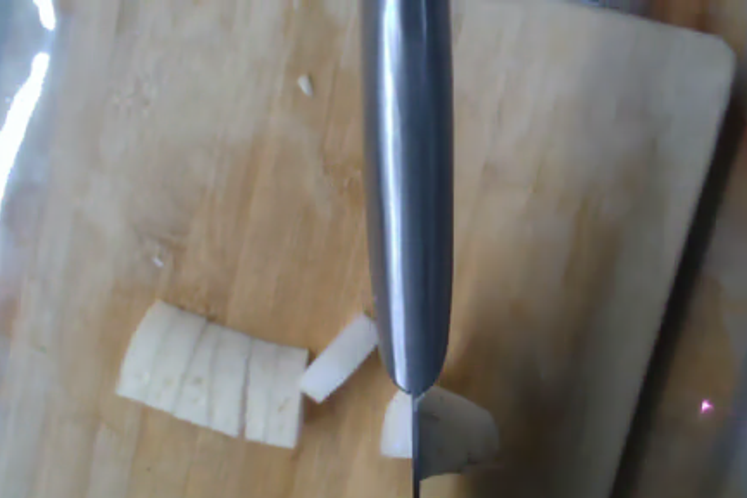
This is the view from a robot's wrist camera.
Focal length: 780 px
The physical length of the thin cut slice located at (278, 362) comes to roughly 3.6 cm.
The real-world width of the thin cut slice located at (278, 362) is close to 2.0 cm.
